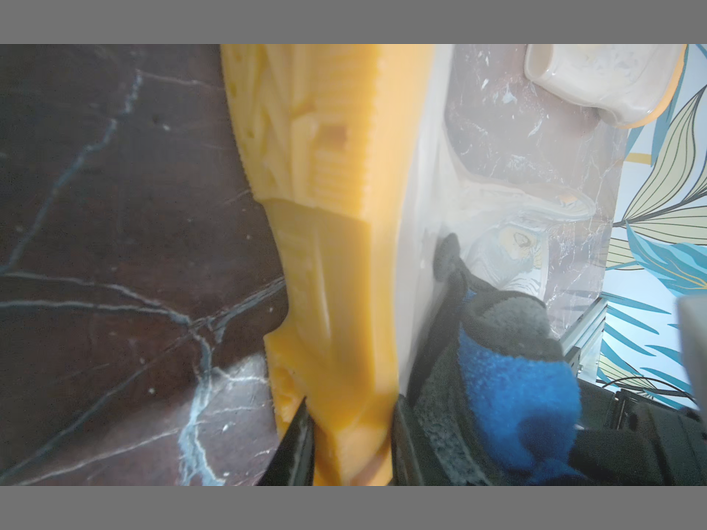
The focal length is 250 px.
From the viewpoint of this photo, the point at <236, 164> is 0.100 m away.
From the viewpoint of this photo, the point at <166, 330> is 0.095 m away.
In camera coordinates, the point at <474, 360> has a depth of 0.090 m.
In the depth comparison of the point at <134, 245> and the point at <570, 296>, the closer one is the point at <134, 245>.
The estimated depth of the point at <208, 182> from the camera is 0.096 m.
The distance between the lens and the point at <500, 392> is 0.085 m.
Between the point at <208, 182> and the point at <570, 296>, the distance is 0.520 m.
